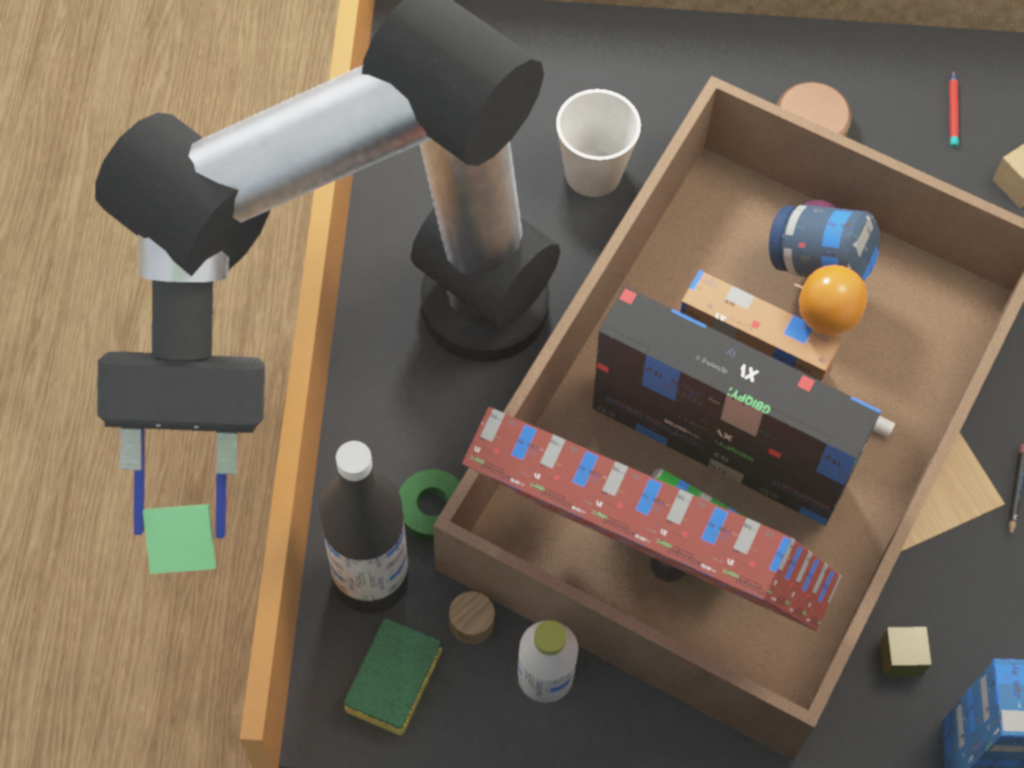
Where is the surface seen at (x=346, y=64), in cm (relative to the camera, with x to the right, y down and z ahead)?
(-17.7, -34.2, 194.5)

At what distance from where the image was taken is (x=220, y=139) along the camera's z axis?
156.6cm

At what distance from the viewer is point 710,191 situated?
2.04 m

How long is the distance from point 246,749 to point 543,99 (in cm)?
84.2

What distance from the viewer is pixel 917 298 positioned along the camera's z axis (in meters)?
1.99

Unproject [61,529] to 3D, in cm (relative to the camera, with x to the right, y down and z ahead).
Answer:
(-68.6, 22.2, 277.1)

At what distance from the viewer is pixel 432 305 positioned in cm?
193.4

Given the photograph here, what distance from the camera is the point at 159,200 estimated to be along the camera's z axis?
1.56m

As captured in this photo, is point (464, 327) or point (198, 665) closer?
point (464, 327)

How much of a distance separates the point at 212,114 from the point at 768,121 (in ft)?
4.60

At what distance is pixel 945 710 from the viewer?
1.79m

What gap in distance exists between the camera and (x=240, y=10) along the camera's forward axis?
3.21 meters

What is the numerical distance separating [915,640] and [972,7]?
2.564 feet

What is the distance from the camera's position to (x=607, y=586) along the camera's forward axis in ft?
6.01

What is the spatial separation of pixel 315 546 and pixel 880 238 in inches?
28.01

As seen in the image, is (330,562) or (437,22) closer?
(437,22)

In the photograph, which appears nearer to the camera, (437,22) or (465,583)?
(437,22)
